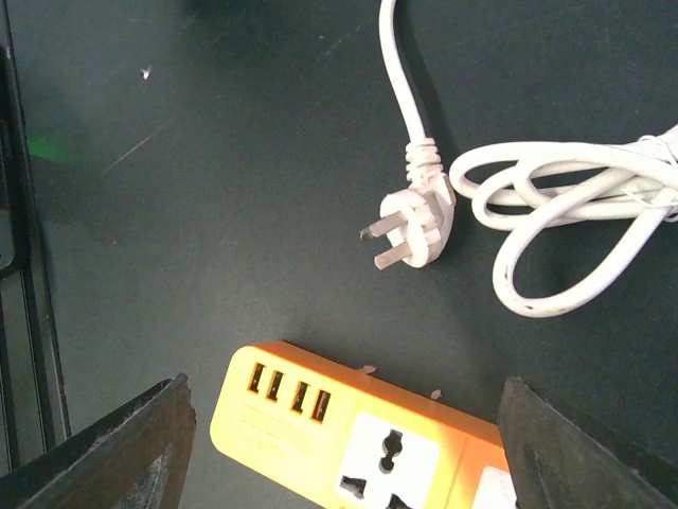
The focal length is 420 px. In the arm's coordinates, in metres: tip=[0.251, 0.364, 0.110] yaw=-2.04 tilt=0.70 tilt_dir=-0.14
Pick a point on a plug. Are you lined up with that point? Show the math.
Plug: pixel (417, 214)
Going straight down, the gripper lands at: (405, 370)
Error right in the picture ≈ 0.013 m
Error up in the picture ≈ 0.064 m
Picture right, in the arm's axes = (cos(yaw), sin(yaw)) = (cos(-2.04), sin(-2.04)) = (-0.452, -0.892)
Picture up, in the arm's axes = (-sin(yaw), cos(yaw)) = (0.892, -0.452)
Move = error right · picture right + error up · picture up = 0.013 · (-0.452, -0.892) + 0.064 · (0.892, -0.452) = (0.051, -0.041) m
Goal = tip + move = (0.251, 0.364) + (0.051, -0.041) = (0.302, 0.323) m
Distance to move = √(0.051² + (-0.041)²) = 0.065 m
Lined up (within 0.02 m)? 0.065 ≥ 0.02, so no
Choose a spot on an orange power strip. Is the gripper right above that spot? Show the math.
Orange power strip: pixel (342, 437)
Going straight down, the gripper lands at: (405, 370)
Error right in the picture ≈ -0.021 m
Error up in the picture ≈ -0.024 m
Picture right, in the arm's axes = (cos(yaw), sin(yaw)) = (cos(-2.04), sin(-2.04)) = (-0.452, -0.892)
Picture up, in the arm's axes = (-sin(yaw), cos(yaw)) = (0.892, -0.452)
Move = error right · picture right + error up · picture up = -0.021 · (-0.452, -0.892) + (-0.024) · (0.892, -0.452) = (-0.012, 0.030) m
Goal = tip + move = (0.251, 0.364) + (-0.012, 0.030) = (0.239, 0.394) m
Distance to move = √((-0.012)² + 0.030²) = 0.032 m
Lined up (within 0.02 m)? 0.032 ≥ 0.02, so no
